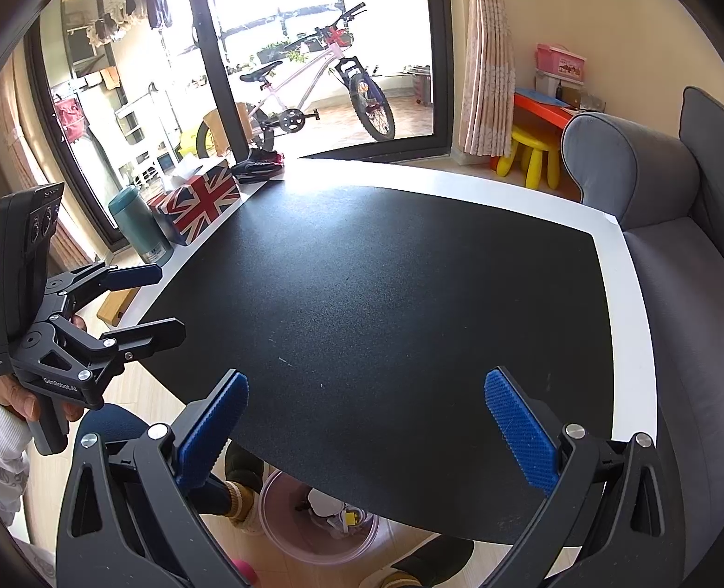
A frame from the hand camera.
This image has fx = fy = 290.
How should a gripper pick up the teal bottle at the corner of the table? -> Grip it firmly around the middle of its body and keep it upright while lifting.
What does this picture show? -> Robot grippers with blue finger pads are around a table with a black surface and white edge, with a grey sofa on the right and a bicycle beyond the glass doors.
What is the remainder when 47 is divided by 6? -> The remainder is 5.
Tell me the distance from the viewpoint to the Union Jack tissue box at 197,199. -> 0.44 meters
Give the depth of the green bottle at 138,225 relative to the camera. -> 0.37 meters
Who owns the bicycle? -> I can't tell from the photo.
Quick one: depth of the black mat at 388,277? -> 0.35 meters
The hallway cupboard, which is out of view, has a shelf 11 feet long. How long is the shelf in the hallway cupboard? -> The shelf is 11 feet long.
